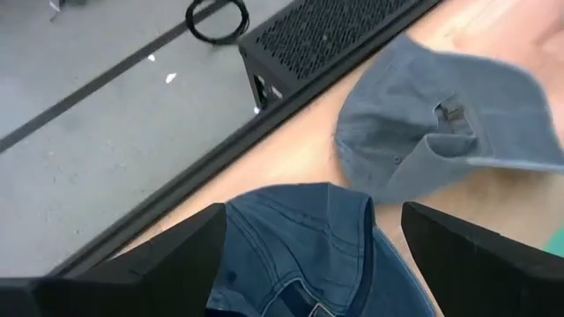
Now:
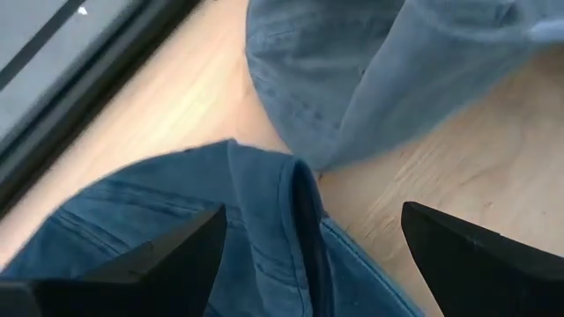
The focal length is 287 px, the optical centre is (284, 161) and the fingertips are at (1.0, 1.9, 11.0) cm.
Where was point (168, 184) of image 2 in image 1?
[287, 201]
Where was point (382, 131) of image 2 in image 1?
[407, 190]
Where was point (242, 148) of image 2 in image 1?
[335, 187]
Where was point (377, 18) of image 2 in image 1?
[406, 134]
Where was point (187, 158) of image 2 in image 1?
[300, 189]
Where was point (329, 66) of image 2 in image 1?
[379, 153]
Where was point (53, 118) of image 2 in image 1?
[219, 159]
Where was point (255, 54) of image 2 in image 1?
[341, 140]
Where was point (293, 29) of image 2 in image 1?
[362, 132]
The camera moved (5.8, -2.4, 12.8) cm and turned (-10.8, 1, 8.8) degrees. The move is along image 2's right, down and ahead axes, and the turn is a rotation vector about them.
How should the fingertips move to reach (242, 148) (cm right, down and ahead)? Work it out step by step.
Same point in image 1: (335, 187)
Lens distortion: small
Without the rotation = (335, 187) rotated by (10.8, -1, -8.8) degrees = (329, 125)
Disparity in x = 329 - 242 = 87 px
Pixels from centre = 329 - 284 = 45 px
Depth = (focal length * move right - pixels from centre * move ahead) / disparity = (287 * 5.8 - 45 * 12.8) / 87 = (1664.6 - 576) / 87 = 1088.6 / 87 = 12.5 cm
Right of the camera = (x - centre x) * depth / focal length = (242 - 284) * 12.5 / 287 = -1.8 cm
Down from the camera = (y - centre y) * depth / focal length = (148 - 161) * 12.5 / 287 = -0.6 cm
From the fingertips = (right, down, depth) - fingertips = (-1.8, -0.6, 12.5) - (1.0, 1.9, 11.0) = (-2.8, -2.5, 1.5) cm
Between the fingers? no
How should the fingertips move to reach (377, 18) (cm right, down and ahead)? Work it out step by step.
Same point in image 1: (406, 134)
Lens distortion: small
Without the rotation = (406, 134) rotated by (10.8, -1, -8.8) degrees = (395, 59)
Disparity in y = 59 - 18 = 41 px
Pixels from centre = 59 - 161 = -102 px
Depth = (focal length * move down - pixels from centre * move ahead) / disparity = (287 * (-2.4) - (-102) * 12.8) / 41 = (-688.8 - (-1305.6)) / 41 = 616.8 / 41 = 15.0 cm
Right of the camera = (x - centre x) * depth / focal length = (377 - 284) * 15.0 / 287 = 4.9 cm
Down from the camera = (y - centre y) * depth / focal length = (18 - 161) * 15.0 / 287 = -7.5 cm
From the fingertips = (right, down, depth) - fingertips = (4.9, -7.5, 15.0) - (1.0, 1.9, 11.0) = (3.9, -9.4, 4.0) cm
Between the fingers? no
